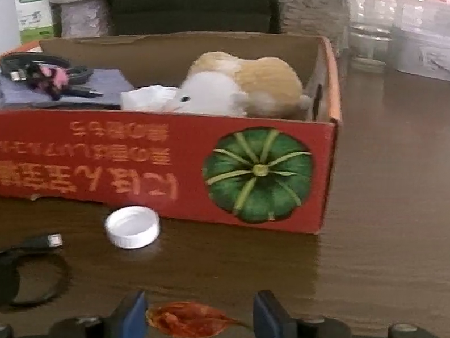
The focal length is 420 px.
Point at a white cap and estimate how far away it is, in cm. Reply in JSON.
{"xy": [131, 226], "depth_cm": 24.8}
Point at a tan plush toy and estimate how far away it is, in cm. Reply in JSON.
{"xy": [273, 88], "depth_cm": 35.4}
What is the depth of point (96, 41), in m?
0.446
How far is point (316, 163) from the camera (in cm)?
21.5
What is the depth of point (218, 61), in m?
0.356
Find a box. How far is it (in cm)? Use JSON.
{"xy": [261, 172], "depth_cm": 22.6}
